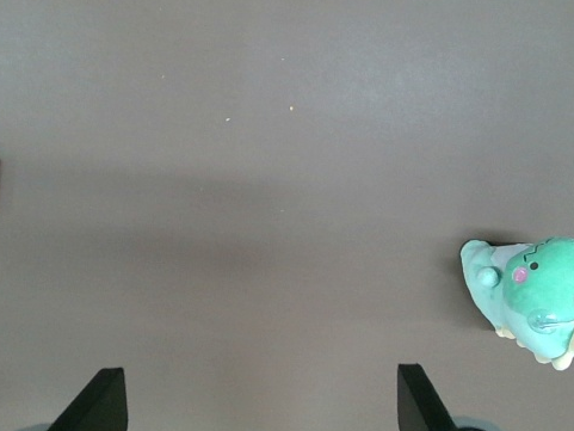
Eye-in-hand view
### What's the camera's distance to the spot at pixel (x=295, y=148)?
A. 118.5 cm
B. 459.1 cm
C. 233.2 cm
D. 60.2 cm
D. 60.2 cm

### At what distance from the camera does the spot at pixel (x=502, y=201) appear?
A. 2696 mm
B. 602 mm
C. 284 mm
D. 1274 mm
B. 602 mm

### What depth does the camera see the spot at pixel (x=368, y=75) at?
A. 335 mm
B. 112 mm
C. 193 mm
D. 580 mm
D. 580 mm

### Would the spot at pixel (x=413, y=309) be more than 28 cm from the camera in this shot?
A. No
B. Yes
B. Yes

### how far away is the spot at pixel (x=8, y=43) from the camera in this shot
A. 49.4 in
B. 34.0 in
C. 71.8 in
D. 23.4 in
D. 23.4 in

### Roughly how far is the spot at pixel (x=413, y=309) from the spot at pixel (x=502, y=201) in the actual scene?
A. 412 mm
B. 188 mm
B. 188 mm

